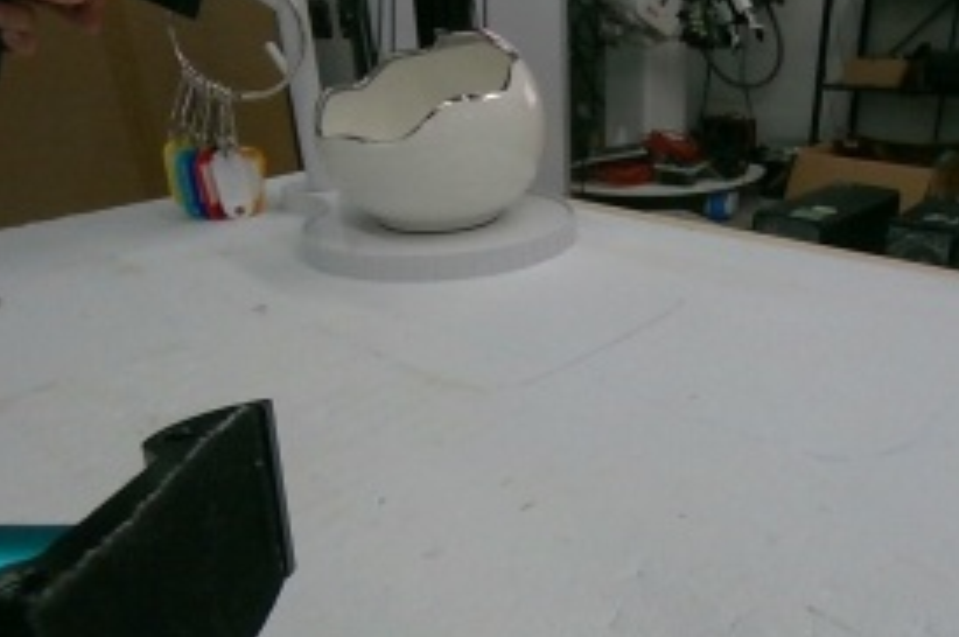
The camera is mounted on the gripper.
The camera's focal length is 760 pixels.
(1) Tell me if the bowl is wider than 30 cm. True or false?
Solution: false
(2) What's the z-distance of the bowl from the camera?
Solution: 39.1 cm
